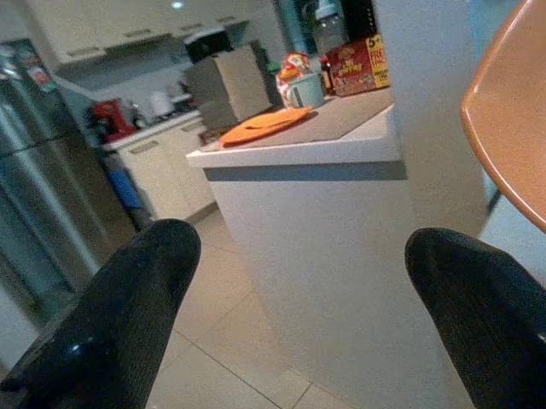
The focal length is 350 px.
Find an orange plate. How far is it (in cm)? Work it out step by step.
Location: (262, 125)
Edge pixels: (219, 140), (311, 109)
Span in the image = √((311 - 219)² + (140 - 109)²) = 97 px
Real span ≈ 21.4 cm
Depth = focal length · real span / span in the image = 350 · 21.4 / 97 = 77.2 cm
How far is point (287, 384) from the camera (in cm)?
104.0
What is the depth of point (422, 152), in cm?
41.1
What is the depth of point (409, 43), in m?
0.361
